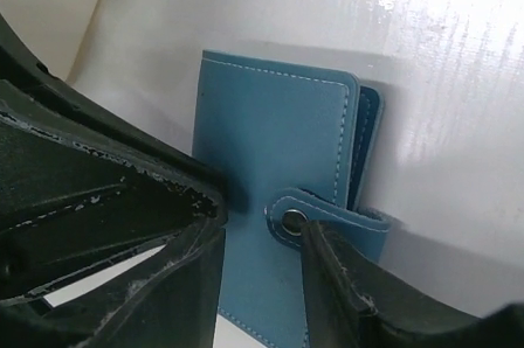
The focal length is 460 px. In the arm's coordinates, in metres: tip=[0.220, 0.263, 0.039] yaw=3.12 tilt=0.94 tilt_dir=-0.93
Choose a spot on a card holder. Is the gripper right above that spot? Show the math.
Card holder: at (289, 129)
Where the gripper would land: (285, 218)
Gap right in the picture ≈ 0.000 m
Gap up in the picture ≈ 0.030 m
Picture right, in the arm's axes = (cos(yaw), sin(yaw)) = (cos(3.12), sin(3.12)) = (-1.000, 0.022)
Picture up, in the arm's axes = (-sin(yaw), cos(yaw)) = (-0.022, -1.000)
Move = gap right · picture right + gap up · picture up = 0.000 · (-1.000, 0.022) + 0.030 · (-0.022, -1.000) = (-0.001, -0.030) m
Target = tip + move = (0.220, 0.263) + (-0.001, -0.030) = (0.219, 0.233) m
Distance to move = √((-0.001)² + (-0.030)²) = 0.030 m
Lined up (within 0.02 m)? 0.030 ≥ 0.02, so no
